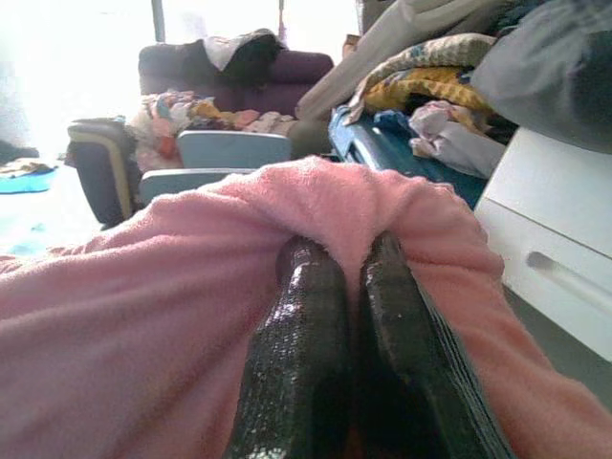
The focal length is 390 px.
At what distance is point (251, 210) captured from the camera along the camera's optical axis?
0.103 meters

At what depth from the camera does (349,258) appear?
7.8cm

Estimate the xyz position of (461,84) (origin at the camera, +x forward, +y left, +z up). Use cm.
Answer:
(68.0, -27.1, 25.1)

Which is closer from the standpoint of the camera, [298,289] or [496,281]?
[298,289]

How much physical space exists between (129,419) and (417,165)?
0.640 meters

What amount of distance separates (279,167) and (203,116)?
63.31 inches

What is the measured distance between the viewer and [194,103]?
1.604 m

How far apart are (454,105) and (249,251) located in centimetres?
69.5

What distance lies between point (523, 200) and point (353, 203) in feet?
1.446

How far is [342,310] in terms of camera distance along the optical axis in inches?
2.54

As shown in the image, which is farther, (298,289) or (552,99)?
(552,99)

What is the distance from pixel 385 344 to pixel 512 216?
472mm

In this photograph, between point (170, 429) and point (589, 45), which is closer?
point (170, 429)

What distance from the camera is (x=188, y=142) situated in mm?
1091

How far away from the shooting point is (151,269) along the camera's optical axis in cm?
10.2

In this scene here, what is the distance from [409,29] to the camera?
3.713ft

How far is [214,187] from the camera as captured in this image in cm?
12.1

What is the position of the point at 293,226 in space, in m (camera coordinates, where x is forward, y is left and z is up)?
(0.093, 0.004, 0.000)

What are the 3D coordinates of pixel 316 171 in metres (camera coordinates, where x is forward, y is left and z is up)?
(0.102, -0.002, 0.014)

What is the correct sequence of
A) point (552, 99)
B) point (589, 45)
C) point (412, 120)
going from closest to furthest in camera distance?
point (589, 45) → point (552, 99) → point (412, 120)

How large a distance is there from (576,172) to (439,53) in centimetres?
39.9

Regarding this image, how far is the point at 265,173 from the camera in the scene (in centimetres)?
11.3

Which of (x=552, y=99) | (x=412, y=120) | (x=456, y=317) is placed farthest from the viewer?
(x=412, y=120)
